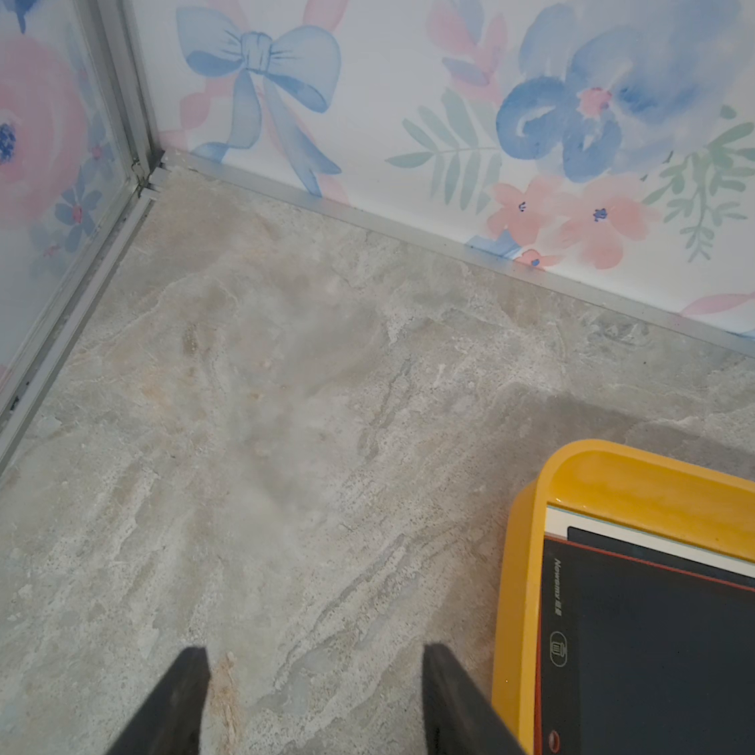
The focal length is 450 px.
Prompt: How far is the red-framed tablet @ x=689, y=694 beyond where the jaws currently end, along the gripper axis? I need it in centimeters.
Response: 13.4 cm.

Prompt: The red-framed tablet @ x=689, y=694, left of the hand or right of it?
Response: Right.

